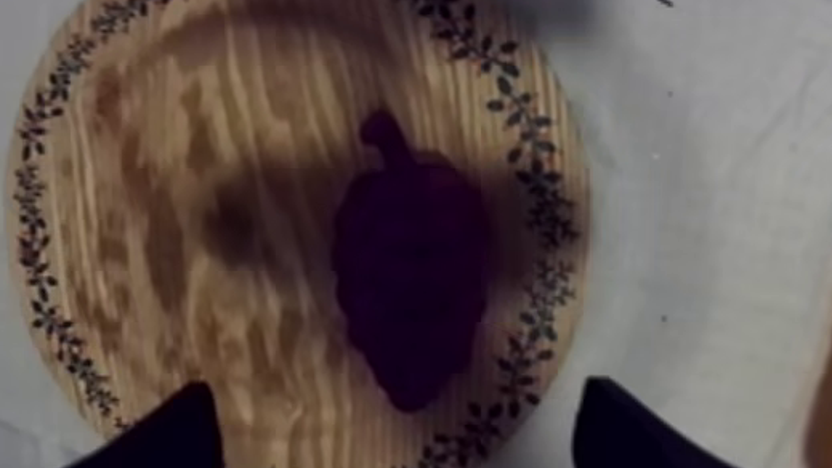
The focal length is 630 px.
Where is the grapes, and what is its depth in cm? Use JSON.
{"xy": [411, 278], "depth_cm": 23.8}
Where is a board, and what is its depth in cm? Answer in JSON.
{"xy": [170, 202], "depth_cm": 29.0}
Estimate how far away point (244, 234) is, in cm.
29.0
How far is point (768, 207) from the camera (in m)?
0.27
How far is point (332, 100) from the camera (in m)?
0.27
